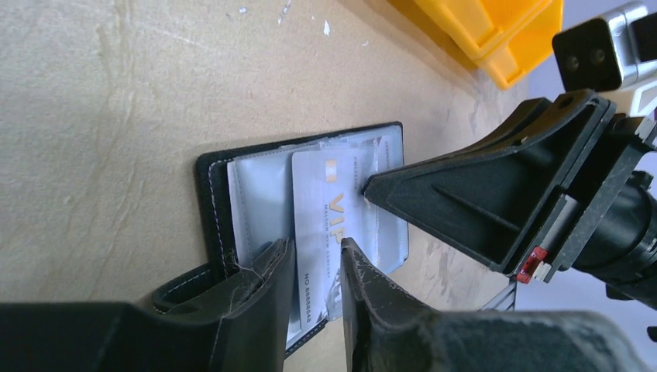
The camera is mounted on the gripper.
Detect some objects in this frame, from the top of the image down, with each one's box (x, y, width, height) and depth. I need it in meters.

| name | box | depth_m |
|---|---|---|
| yellow plastic bin | [414, 0, 149, 89] | 0.267 |
| black card holder | [153, 122, 248, 234] | 0.122 |

